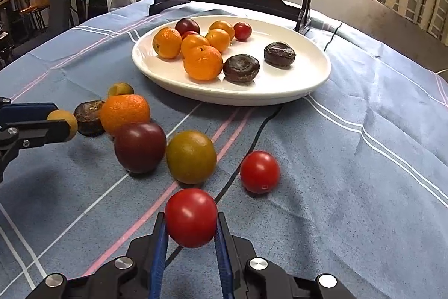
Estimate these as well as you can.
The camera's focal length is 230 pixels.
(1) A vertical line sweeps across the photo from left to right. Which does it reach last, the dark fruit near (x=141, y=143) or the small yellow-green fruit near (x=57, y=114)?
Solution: the dark fruit
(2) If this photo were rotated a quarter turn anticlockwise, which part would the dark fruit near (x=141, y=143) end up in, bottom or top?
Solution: bottom
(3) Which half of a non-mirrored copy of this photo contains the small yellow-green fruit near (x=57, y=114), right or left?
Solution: left
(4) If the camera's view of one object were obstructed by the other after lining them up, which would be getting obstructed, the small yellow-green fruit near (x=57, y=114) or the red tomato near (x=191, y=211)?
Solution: the small yellow-green fruit
